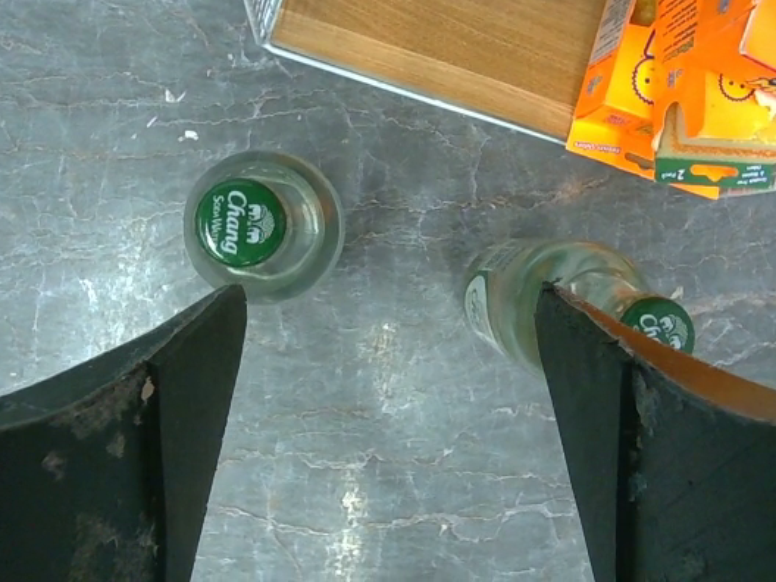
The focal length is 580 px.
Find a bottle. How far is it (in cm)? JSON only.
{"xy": [263, 215], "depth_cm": 17.1}
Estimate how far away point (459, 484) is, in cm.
34.7
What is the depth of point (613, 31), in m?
0.32
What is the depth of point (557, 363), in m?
0.13
